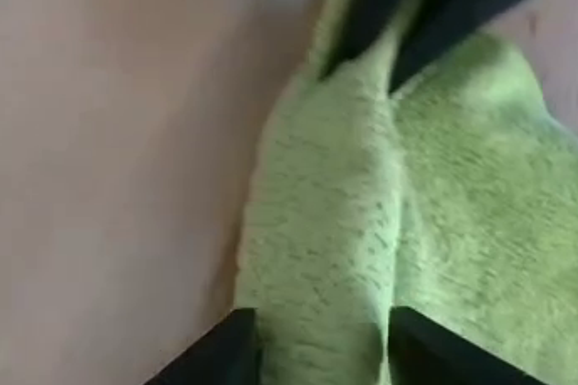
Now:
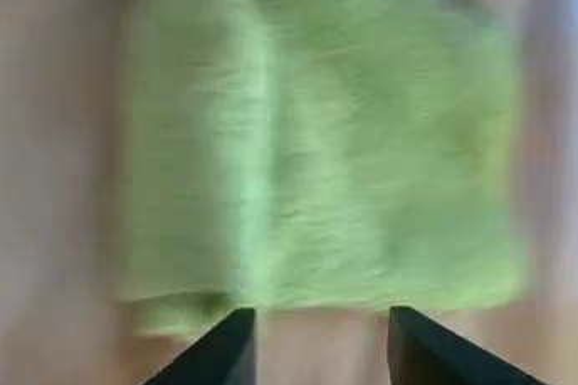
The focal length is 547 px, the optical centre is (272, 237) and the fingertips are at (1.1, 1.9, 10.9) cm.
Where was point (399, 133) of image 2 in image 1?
[533, 284]
